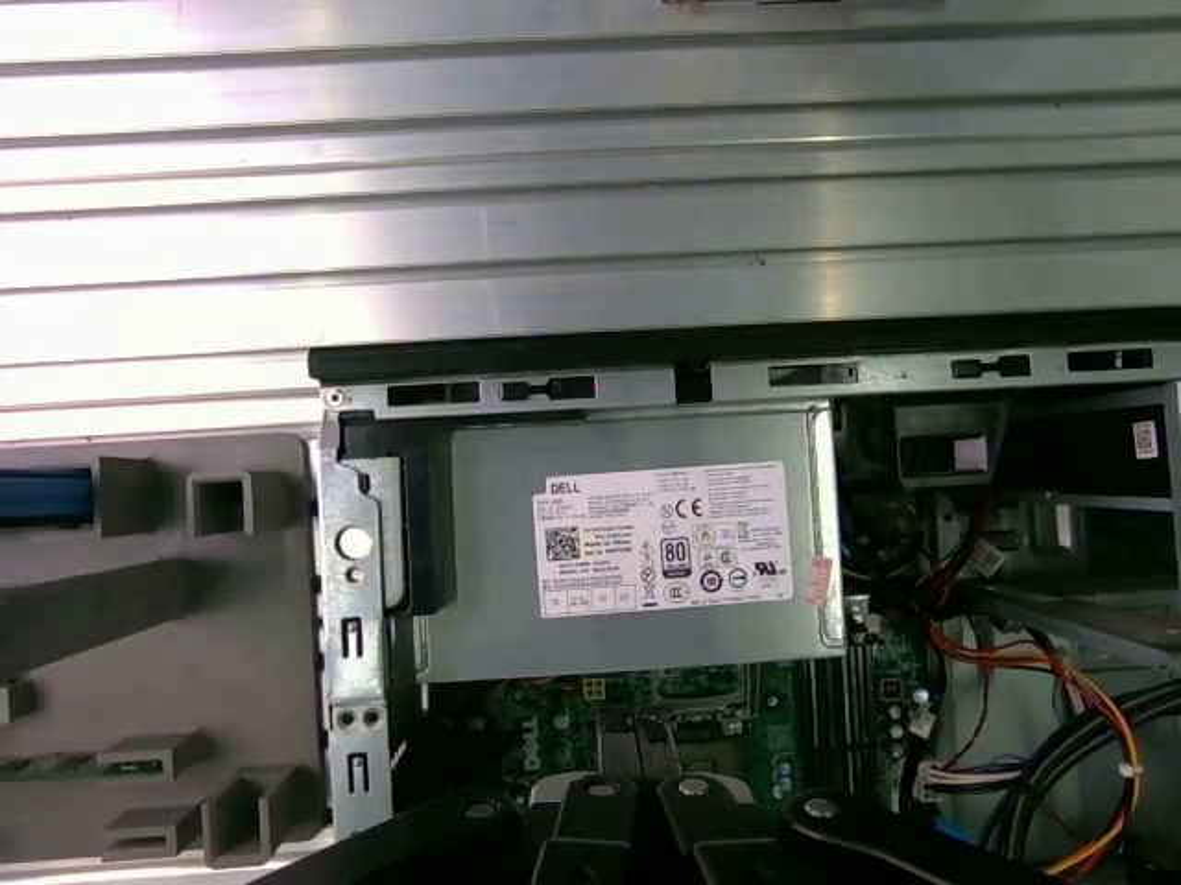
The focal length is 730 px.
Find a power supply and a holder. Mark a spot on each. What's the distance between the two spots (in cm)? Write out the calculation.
Power supply: pixel (639, 546), depth ≈ 22.2 cm
Holder: pixel (168, 609), depth ≈ 35.6 cm
Gap across the image ≈ 22.8 cm
Depth gap = 35.6 - 22.2 = 13.4 cm
Distance = √(gap across the image² + depth gap²) = √(22.8² + 13.4²) = 26.4 cm
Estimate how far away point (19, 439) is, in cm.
37.6
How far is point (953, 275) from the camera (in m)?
0.388
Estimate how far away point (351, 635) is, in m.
0.205
